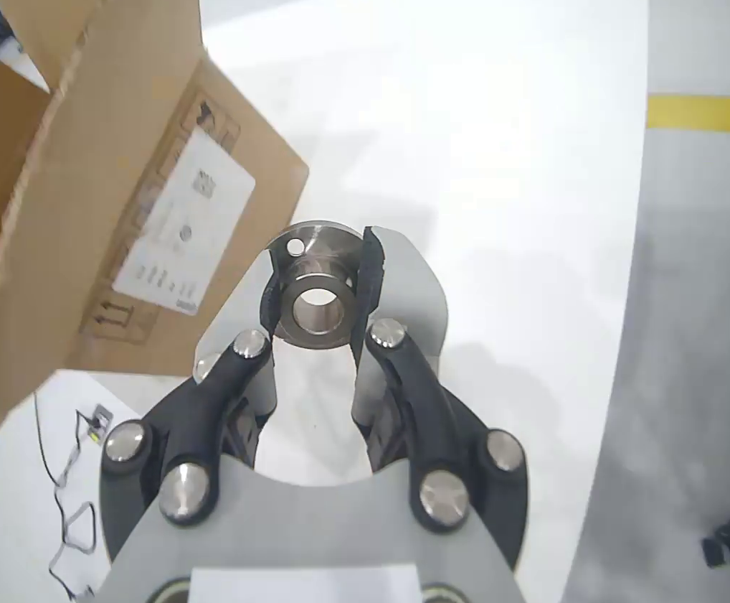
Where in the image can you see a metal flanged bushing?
[315, 309]

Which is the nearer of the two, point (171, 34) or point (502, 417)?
point (171, 34)

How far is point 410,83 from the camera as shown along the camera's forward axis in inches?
12.92

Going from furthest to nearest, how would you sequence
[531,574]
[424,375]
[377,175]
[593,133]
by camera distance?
[377,175] > [593,133] > [531,574] > [424,375]

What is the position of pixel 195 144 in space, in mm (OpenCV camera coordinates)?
(-122, -111, 222)

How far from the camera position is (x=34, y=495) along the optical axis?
0.426m

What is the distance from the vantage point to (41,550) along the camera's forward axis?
0.398 metres

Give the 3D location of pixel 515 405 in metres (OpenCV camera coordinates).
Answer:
(0.098, 0.068, 0.245)

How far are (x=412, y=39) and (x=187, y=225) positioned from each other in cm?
30.9

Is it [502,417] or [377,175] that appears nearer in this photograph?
[502,417]

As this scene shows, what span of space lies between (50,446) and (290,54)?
2.060 feet

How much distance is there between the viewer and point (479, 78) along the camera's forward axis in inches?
11.89

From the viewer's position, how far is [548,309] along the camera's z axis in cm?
24.8

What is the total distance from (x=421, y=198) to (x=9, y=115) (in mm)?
461

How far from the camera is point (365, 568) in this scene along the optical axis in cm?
5.5

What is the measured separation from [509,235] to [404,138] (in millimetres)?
137

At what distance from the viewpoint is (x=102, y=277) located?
0.193 m

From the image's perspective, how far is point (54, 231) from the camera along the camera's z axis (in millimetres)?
127
